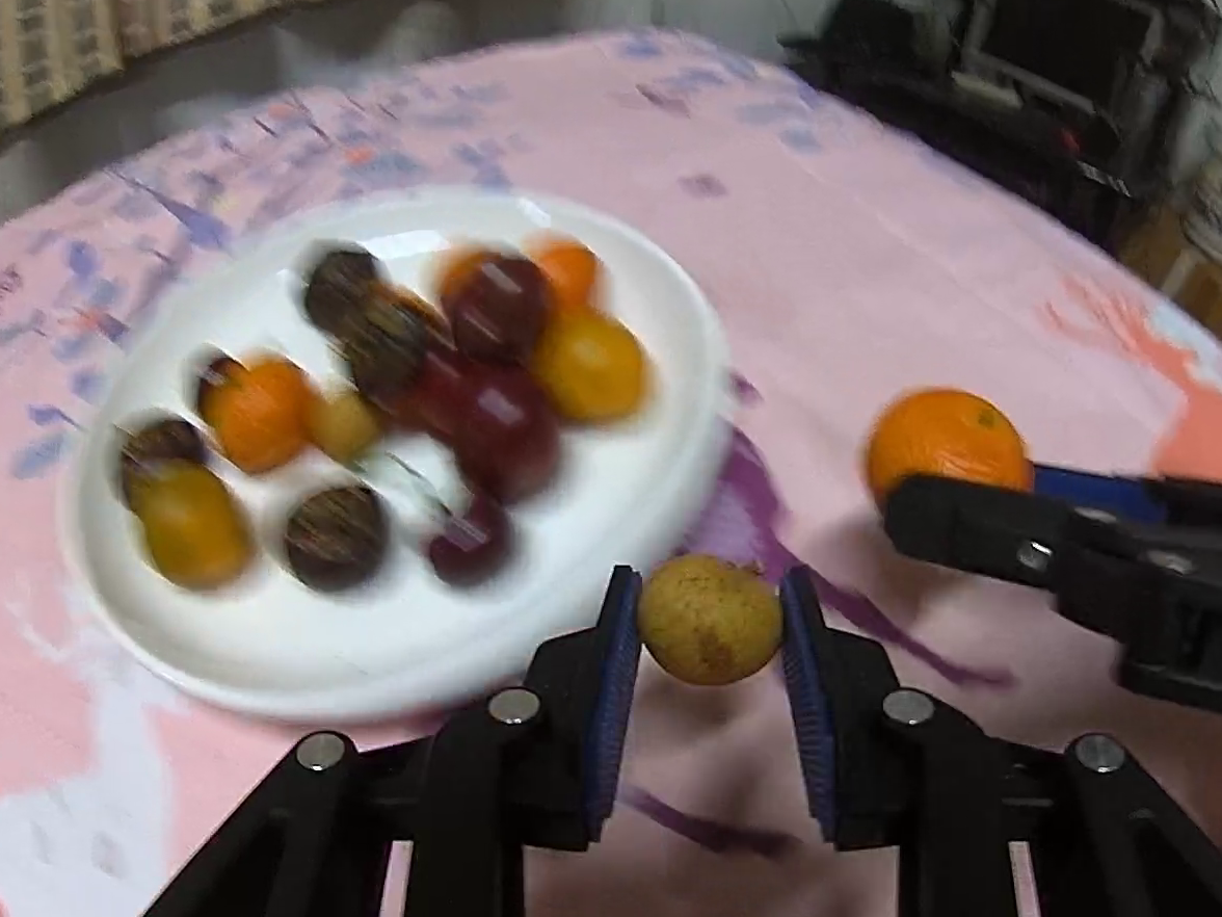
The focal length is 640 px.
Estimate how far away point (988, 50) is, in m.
1.25
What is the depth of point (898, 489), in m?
0.13
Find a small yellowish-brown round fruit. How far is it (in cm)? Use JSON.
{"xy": [708, 616], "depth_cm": 10.5}
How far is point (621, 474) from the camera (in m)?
0.21
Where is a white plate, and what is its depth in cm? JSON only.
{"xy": [281, 648], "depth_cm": 14.7}
